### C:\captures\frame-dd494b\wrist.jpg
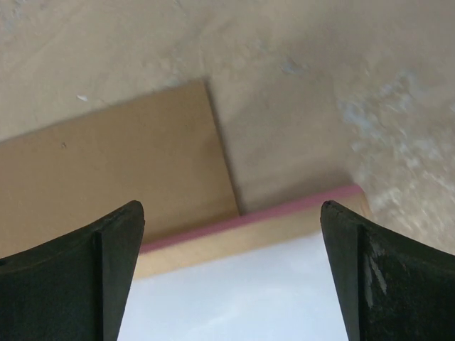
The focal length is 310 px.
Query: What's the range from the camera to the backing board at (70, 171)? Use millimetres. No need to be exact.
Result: It's 218 mm away.
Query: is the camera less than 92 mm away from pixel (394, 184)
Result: No
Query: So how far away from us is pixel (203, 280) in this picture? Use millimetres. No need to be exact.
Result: The depth is 208 mm.
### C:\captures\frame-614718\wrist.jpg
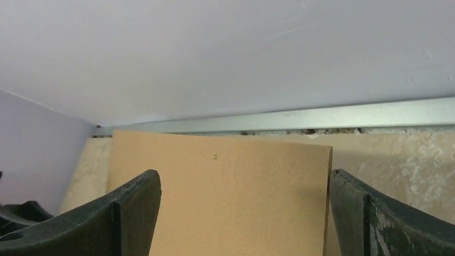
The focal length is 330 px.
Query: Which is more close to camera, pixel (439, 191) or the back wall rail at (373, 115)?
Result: Pixel (439, 191), it seems.
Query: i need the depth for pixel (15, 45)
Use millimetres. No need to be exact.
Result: Its depth is about 444 mm.
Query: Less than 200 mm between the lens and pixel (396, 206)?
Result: Yes
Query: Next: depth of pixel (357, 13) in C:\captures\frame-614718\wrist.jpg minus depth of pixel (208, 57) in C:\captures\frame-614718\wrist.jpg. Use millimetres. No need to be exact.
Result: Just about -113 mm.
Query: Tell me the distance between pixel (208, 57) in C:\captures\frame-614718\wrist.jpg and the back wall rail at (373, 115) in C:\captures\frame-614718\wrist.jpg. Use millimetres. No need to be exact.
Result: Best guess: 149 mm.
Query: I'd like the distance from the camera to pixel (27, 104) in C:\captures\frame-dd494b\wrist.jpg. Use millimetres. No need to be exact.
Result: Maybe 220 mm.
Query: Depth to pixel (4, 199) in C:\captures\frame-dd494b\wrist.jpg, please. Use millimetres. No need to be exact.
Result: Pixel (4, 199) in C:\captures\frame-dd494b\wrist.jpg sits about 235 mm away.
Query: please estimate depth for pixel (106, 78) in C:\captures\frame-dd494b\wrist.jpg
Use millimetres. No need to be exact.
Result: Approximately 203 mm.
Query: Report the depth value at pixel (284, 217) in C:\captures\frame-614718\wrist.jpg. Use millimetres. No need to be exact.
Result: Pixel (284, 217) in C:\captures\frame-614718\wrist.jpg sits about 170 mm away.
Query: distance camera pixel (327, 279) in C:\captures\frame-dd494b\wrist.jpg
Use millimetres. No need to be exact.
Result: Its depth is about 190 mm.
